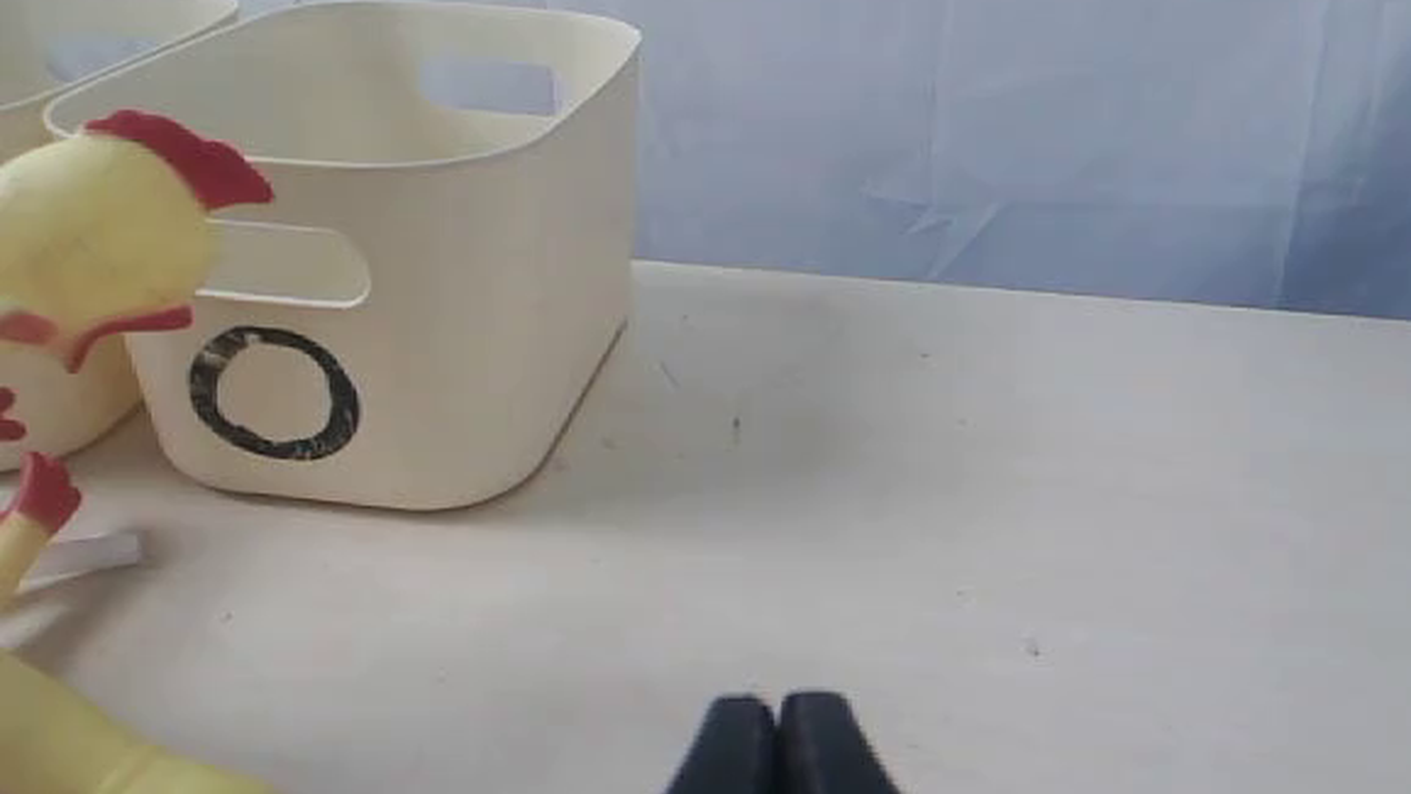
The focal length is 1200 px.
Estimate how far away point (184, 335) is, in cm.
41.4
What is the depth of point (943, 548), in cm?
45.5
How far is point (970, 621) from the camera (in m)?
0.42
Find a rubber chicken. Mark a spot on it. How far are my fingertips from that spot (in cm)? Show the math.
Where the fingertips would meet: pixel (772, 784), depth ≈ 12.0 cm
Rubber chicken: pixel (106, 230), depth ≈ 30.4 cm
Forward = object depth - fingertip depth = 30.4 - 12.0 = 18.4 cm
Right of the fingertips ≈ -16.8 cm
Down from the fingertips ≈ -9.0 cm
Straight-line distance = sqrt(forward^2 + right^2 + down^2) = sqrt(18.4^2 + (-16.8)^2 + (-9.0)^2) = 26.5 cm
